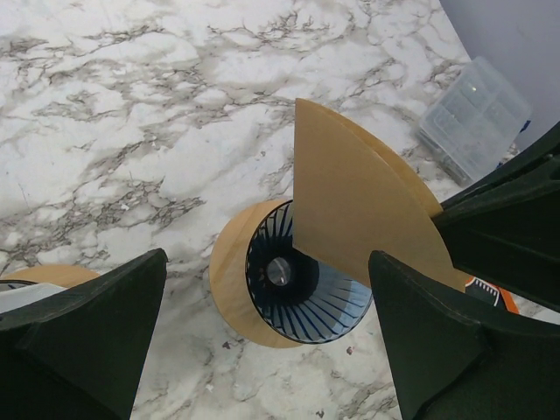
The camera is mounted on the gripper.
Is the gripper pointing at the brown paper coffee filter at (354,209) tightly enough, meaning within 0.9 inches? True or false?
false
